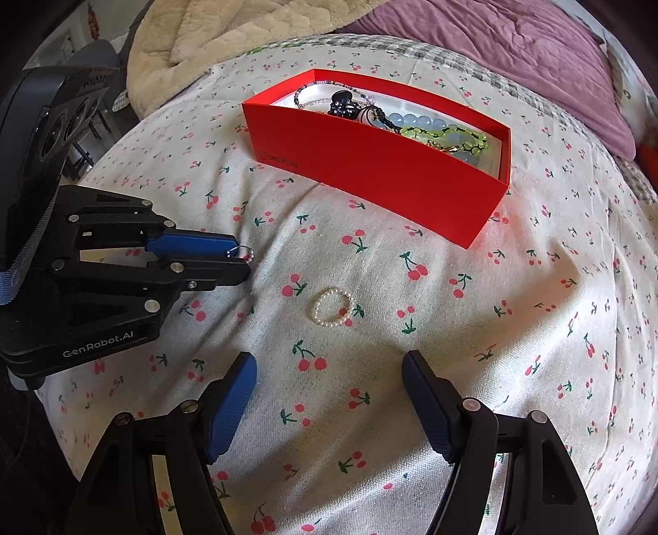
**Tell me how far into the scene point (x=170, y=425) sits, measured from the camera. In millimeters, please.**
60 mm

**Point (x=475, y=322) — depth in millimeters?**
117 mm

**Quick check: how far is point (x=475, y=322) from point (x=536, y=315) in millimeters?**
38 mm

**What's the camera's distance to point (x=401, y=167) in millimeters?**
124 mm

